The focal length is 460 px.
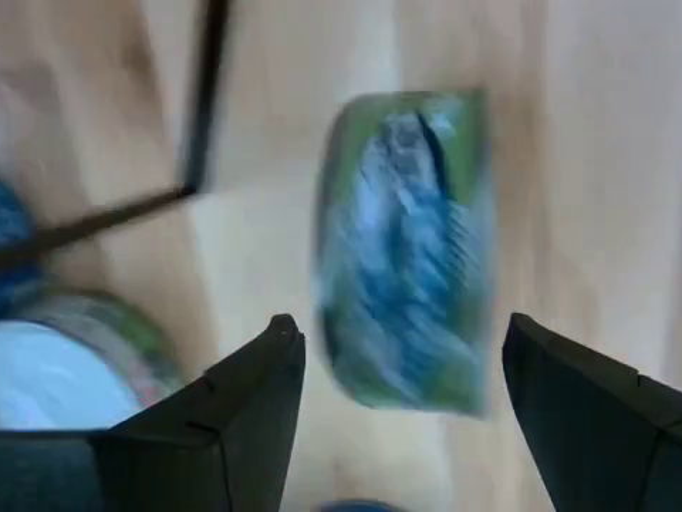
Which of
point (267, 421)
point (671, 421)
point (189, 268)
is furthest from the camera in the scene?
point (189, 268)

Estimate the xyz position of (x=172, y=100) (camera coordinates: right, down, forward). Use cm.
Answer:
(-6.1, -5.6, 16.9)

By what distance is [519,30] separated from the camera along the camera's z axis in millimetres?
137

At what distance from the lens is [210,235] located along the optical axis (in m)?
0.183

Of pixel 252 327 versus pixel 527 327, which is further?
pixel 252 327

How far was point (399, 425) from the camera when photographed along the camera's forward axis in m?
0.192

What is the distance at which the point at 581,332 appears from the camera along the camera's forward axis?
0.527 feet

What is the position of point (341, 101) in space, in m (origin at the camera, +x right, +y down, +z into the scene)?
(0.000, -0.052, 0.155)

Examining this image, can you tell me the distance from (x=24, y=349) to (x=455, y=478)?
0.192m

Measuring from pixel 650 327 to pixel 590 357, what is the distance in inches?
3.91

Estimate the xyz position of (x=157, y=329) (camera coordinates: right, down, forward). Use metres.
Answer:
(-0.081, 0.032, 0.206)

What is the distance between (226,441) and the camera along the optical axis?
6.1 cm

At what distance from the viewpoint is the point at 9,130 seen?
0.619 ft

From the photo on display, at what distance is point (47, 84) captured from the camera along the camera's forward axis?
179 mm

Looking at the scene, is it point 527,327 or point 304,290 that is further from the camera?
point 304,290

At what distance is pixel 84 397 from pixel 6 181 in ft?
0.316

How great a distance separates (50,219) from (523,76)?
7.59 inches

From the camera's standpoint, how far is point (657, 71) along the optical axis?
13.2cm

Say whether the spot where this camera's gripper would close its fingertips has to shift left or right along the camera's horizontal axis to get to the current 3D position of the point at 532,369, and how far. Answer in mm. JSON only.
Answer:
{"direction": "right", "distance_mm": 23}

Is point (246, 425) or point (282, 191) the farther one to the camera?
point (282, 191)

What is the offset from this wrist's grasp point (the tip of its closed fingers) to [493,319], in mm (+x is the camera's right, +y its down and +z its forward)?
(42, 3, 58)

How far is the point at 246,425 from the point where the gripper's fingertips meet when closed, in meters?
0.050

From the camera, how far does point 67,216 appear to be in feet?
0.642

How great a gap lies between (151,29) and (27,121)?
0.221 feet

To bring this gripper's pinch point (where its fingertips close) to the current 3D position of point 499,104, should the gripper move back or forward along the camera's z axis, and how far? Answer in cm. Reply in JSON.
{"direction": "forward", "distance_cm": 3.6}

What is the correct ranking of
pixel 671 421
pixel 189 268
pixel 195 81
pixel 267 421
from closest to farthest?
pixel 671 421 → pixel 267 421 → pixel 195 81 → pixel 189 268

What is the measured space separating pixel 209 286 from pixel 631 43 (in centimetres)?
16.9
